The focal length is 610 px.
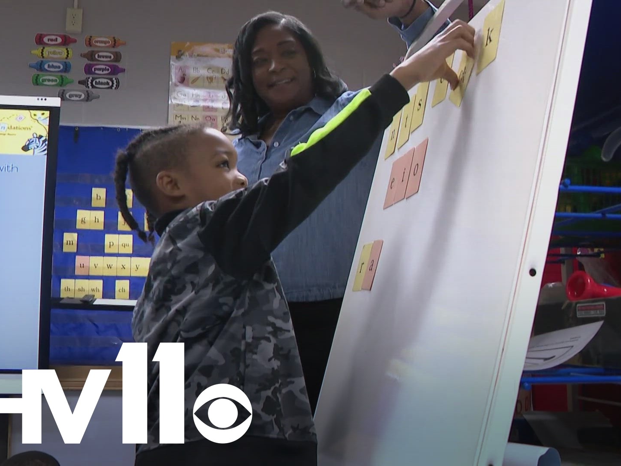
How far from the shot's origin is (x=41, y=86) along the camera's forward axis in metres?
2.38

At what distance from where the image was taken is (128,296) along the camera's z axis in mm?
2093

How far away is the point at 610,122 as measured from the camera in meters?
0.83

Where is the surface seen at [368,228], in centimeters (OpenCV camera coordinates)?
(9, -1, 96)

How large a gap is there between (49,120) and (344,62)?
1.22 metres

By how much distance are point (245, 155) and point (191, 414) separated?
52cm

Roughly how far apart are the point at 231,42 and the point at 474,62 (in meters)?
1.99

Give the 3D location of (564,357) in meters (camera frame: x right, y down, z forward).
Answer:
(0.24, 0.12, 0.58)

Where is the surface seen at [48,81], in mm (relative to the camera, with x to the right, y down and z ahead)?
(-1014, -585, 2374)

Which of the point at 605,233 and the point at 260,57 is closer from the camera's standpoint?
the point at 605,233

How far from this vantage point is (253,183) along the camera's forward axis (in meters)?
1.06

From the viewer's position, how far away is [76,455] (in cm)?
198

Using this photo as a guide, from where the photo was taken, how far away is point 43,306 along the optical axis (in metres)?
1.69

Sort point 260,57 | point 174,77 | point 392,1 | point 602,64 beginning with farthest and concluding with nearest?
point 174,77, point 260,57, point 392,1, point 602,64

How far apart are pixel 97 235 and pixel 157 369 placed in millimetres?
1466

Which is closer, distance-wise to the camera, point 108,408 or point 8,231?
point 8,231

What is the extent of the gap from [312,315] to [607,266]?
517mm

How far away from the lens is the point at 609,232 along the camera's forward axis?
801mm

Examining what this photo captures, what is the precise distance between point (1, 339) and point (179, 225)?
114cm

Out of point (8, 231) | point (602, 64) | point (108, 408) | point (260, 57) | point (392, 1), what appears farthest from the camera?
point (108, 408)

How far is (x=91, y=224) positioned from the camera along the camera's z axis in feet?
6.97

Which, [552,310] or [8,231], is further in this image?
[8,231]

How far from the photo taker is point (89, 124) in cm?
228
